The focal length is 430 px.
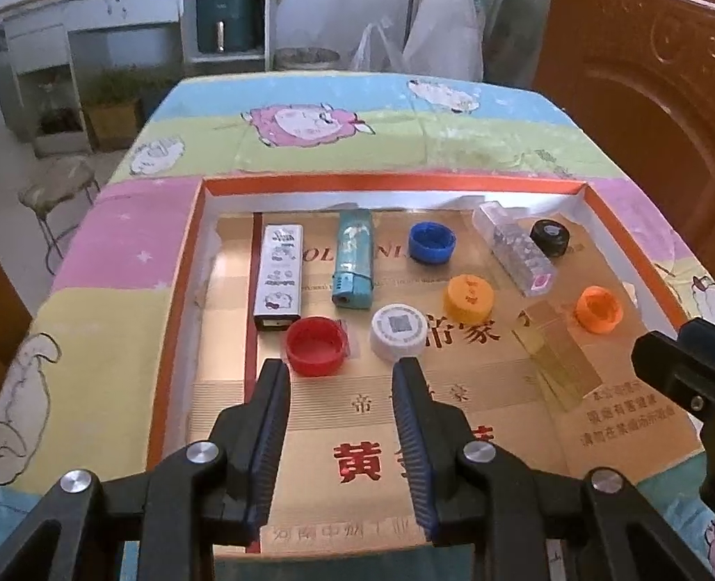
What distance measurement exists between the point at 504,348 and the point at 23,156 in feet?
7.419

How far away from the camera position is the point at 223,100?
1.465 feet

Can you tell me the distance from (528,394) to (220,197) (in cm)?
22.8

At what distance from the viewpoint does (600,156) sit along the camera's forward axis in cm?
43.6

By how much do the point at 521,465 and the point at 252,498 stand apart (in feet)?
0.171

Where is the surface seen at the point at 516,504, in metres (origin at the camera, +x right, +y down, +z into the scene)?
(0.029, 0.039, 0.066)

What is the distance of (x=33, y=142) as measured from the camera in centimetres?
146.2

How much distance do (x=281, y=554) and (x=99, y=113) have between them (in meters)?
1.871

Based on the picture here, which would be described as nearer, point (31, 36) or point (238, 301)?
point (238, 301)

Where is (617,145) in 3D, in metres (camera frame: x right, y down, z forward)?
(0.519, -0.277, 0.695)

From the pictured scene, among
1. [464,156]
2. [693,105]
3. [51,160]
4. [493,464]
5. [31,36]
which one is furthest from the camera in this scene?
[51,160]

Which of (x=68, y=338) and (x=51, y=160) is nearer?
(x=68, y=338)

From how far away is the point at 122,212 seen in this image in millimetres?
285

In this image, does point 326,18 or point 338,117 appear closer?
point 338,117

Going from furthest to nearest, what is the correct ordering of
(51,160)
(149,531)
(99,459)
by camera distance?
(51,160)
(99,459)
(149,531)

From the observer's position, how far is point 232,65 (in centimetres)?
146.8

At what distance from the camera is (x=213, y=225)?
27.8 centimetres

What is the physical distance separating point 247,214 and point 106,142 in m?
1.709

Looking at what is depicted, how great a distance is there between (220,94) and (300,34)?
5.083 feet

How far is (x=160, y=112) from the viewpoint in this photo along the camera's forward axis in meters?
0.423

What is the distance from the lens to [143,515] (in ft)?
0.205

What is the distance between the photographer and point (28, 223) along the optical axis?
4.022 feet

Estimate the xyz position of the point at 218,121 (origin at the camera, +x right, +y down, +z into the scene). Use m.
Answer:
(-0.144, -0.174, 0.403)
